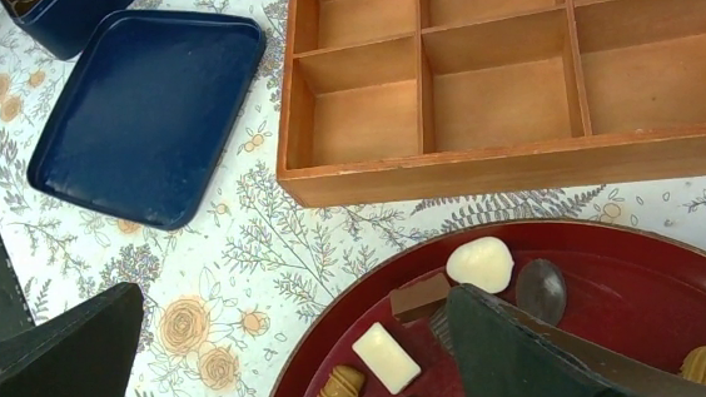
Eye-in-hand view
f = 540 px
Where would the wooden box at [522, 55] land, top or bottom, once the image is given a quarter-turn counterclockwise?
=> Top
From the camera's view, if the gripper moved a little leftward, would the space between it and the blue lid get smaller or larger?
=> Smaller
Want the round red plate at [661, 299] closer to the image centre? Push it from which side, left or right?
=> Right
